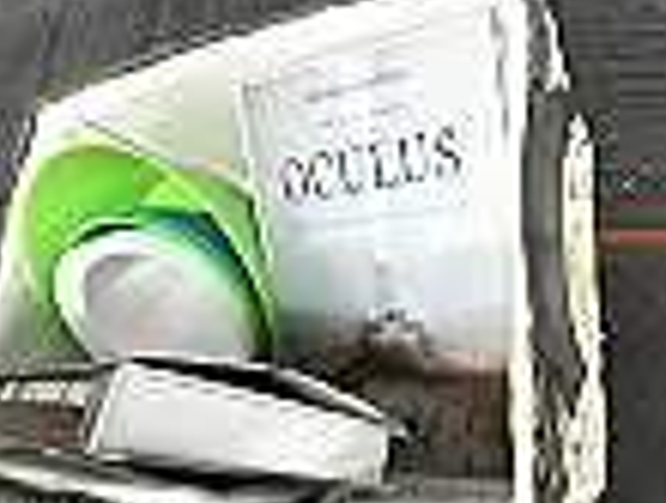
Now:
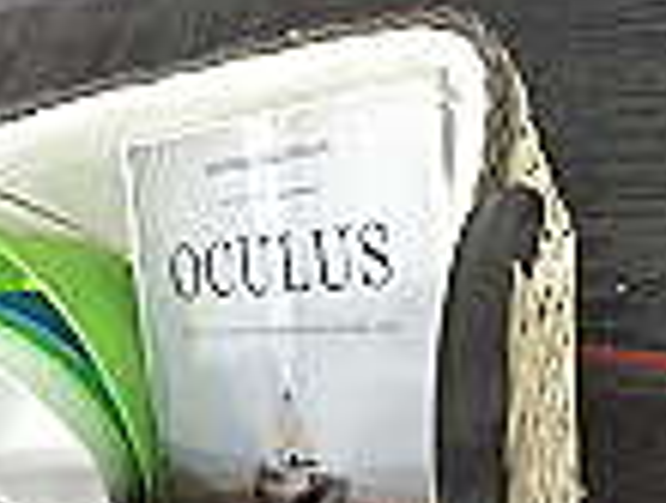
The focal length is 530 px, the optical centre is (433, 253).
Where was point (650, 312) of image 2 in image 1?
[653, 200]
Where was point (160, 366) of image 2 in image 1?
[277, 256]
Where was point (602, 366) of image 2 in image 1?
[615, 245]
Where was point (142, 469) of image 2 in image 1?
[269, 332]
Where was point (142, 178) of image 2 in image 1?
[253, 110]
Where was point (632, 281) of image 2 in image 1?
[637, 178]
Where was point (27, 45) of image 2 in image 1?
[76, 9]
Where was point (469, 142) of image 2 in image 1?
[516, 62]
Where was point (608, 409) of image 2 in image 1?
[622, 276]
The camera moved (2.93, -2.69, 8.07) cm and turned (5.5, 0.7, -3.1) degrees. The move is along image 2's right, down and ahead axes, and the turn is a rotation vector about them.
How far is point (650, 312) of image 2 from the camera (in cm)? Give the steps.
Match in image 1: (653, 200)
Lens distortion: small
Without the rotation = (653, 200) rotated by (-5.5, -0.7, 3.1) degrees = (646, 263)
Shift in y = 263 - 312 = -49 px
Pixels from centre = 263 - 253 = 10 px
Depth = (focal length * move down - pixels from centre * move ahead) / shift = (530 * (-2.69) - 10 * 8.07) / (-49) = (-1425.7 - 80.7) / (-49) = -1506.4 / (-49) = 30.7 cm
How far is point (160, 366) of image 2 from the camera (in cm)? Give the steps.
Match in image 1: (277, 256)
Lens distortion: small
Without the rotation = (277, 256) rotated by (-5.5, -0.7, 3.1) degrees = (268, 298)
Shift in x = 268 - 160 = 108 px
Pixels from centre = 268 - 433 = -165 px
Depth = (focal length * move right - pixels from centre * move ahead) / shift = (530 * 2.93 - (-165) * 8.07) / 108 = (1552.9 - (-1331.55)) / 108 = 2884.45 / 108 = 26.7 cm
